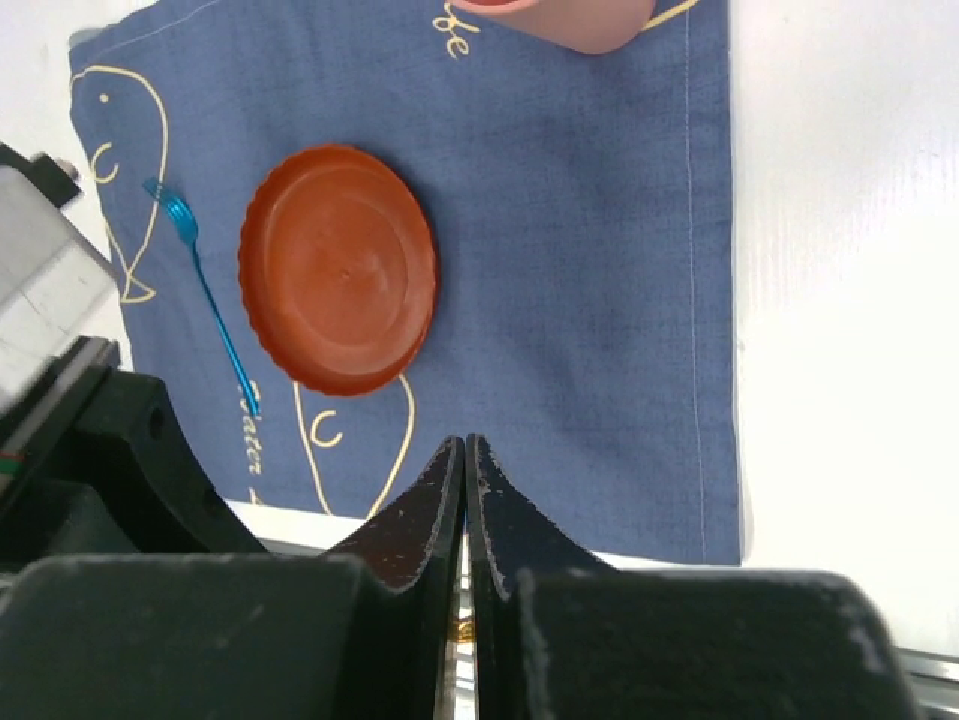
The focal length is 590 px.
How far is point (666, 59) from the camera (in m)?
0.306
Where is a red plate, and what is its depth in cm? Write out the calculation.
Position in the image: (337, 254)
Edges: (314, 149), (362, 393)
Size in the image = √((362 - 314)² + (393 - 149)²) = 249 px
True size ≈ 17.3 cm
Distance = focal length × true size / size in the image = 590 × 17.3 / 249 = 41.0 cm
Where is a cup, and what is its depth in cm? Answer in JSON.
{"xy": [585, 26], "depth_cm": 26.1}
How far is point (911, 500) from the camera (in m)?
0.301
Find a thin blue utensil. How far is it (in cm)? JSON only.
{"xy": [174, 206], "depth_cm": 49.2}
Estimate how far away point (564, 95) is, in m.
0.334
